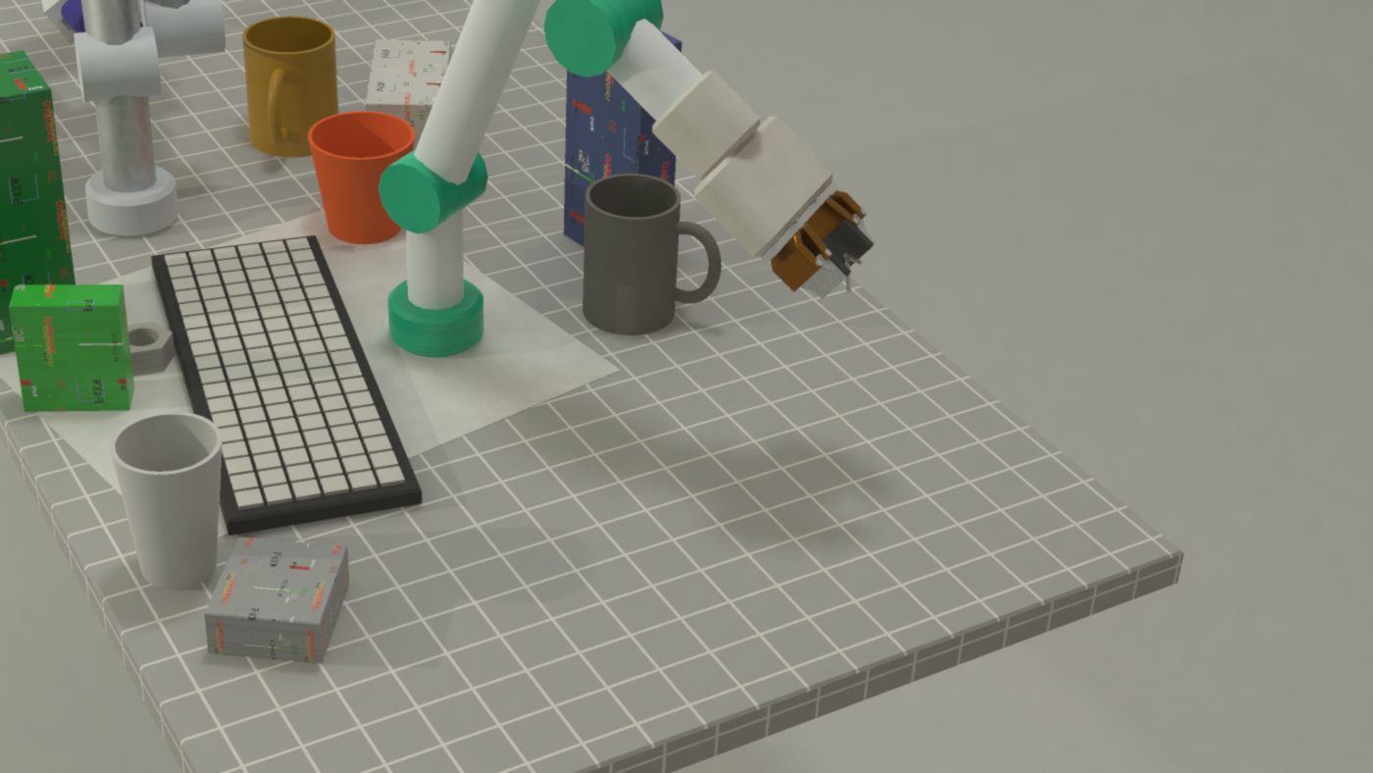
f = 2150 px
[request] Need depth of point x=163, y=351 from the camera. (in metres) Tell me briefly.
[reply] 1.56 metres.
[request] Please report the distance between the lens and the mug seen at x=637, y=254. (in metres) Tell me briefly.
[reply] It's about 1.61 metres away.
[request] How far is the cup seen at x=357, y=171 from where the picture was taken? (in metres) Tell me briefly.
[reply] It's about 1.69 metres away.
[request] I need the actual distance from the mug seen at x=637, y=254 to the box seen at x=278, y=599, not the on-screen one. (in metres) Tell me briefly.
[reply] Roughly 0.43 metres in a straight line.
[request] Tell me which of the box seen at x=278, y=599 and point x=91, y=413 is more distant from the lens. Tell me briefly.
[reply] Point x=91, y=413 is deeper.
